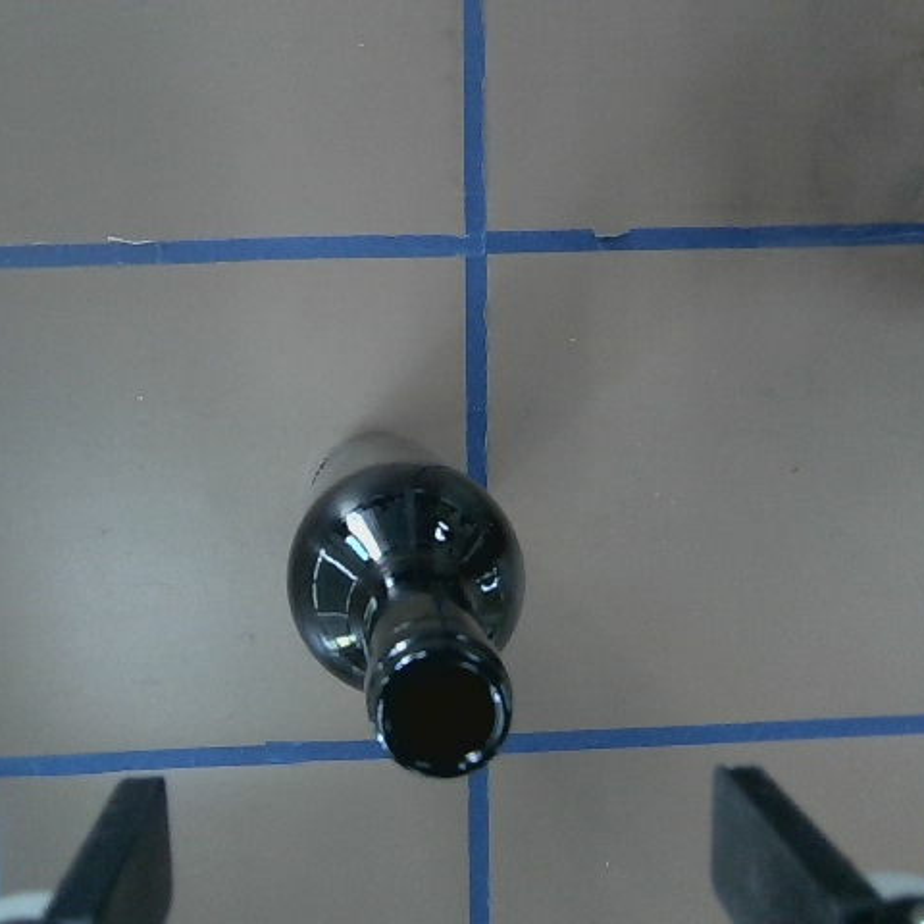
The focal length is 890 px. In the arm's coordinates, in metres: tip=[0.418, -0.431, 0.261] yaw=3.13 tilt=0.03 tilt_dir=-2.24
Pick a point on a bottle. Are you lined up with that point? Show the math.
Bottle: pixel (405, 568)
Going straight down, the gripper lands at: (429, 763)
Error right in the image ≈ 0.000 m
Error up in the image ≈ 0.025 m
Image right, in the arm's axes = (cos(yaw), sin(yaw)) = (cos(3.13), sin(3.13)) = (-1.000, 0.012)
Image up, in the arm's axes = (-sin(yaw), cos(yaw)) = (-0.012, -1.000)
Move = error right × image right + error up × image up = 0.000 × (-1.000, 0.012) + 0.025 × (-0.012, -1.000) = (0.000, -0.025) m
Target = tip + move = (0.418, -0.431) + (0.000, -0.025) = (0.418, -0.456) m
Length of the move = √(0.000² + (-0.025)²) = 0.025 m
Lined up (within 0.02 m)? 0.025 ≥ 0.02, so no
